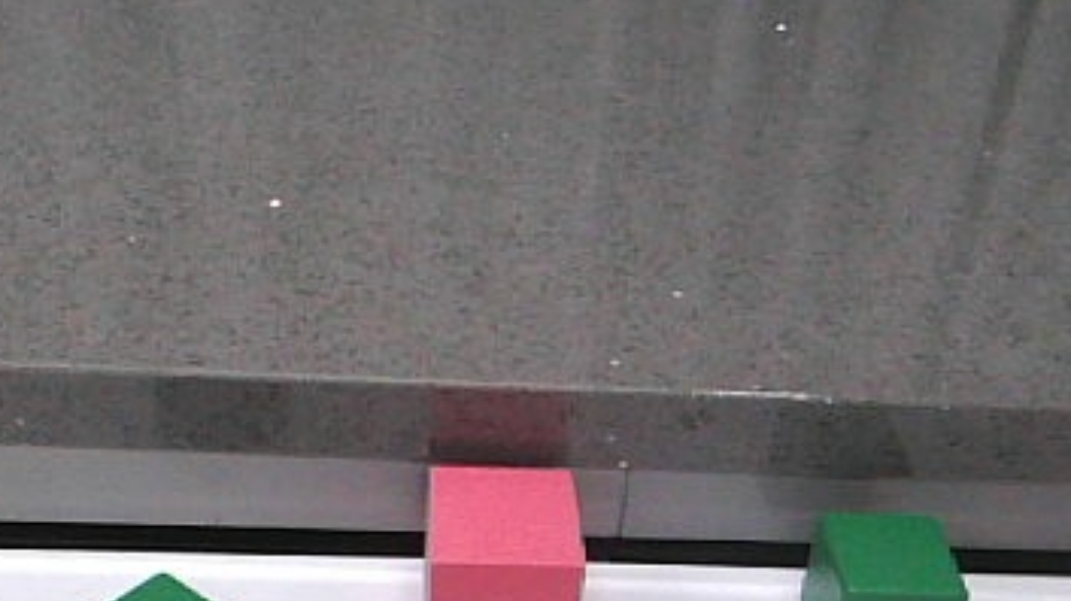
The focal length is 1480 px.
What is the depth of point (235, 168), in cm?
75.1
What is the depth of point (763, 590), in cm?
64.6
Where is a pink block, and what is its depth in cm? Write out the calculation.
Position in the image: (505, 526)
Edges: (429, 572), (584, 572)
Apparent size = 584 - 429 = 155 px
Actual size ≈ 5.9 cm
Distance = focal length * actual size / apparent size = 1480 * 5.9 / 155 = 56.3 cm
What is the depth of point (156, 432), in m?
0.616
